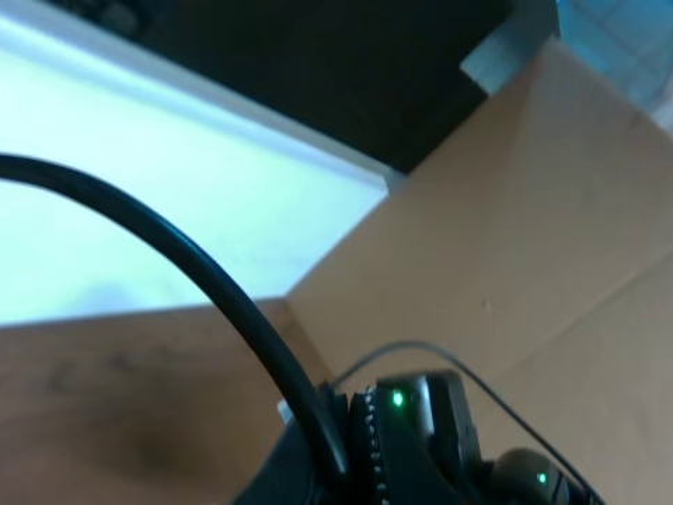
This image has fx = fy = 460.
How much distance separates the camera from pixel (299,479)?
The picture puts pixel (299,479) at a depth of 6.1 centimetres.
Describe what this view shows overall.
A black device with cables sits at the bottom of the view, in front of tan and brown flat surfaces that look like panels. A bright, bluish-white area fills much of the left side, with a dark area above it. The background is blurry.
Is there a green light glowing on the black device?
Yes, the black device has a glowing green light.
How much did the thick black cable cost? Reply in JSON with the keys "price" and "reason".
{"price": null, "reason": "The cable's price can't be told from the photo."}
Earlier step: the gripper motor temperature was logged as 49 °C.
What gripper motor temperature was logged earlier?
It was 49 °C.
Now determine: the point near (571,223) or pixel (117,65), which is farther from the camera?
When the point near (571,223) and pixel (117,65) are compared by camera distance, the farther is the point near (571,223).
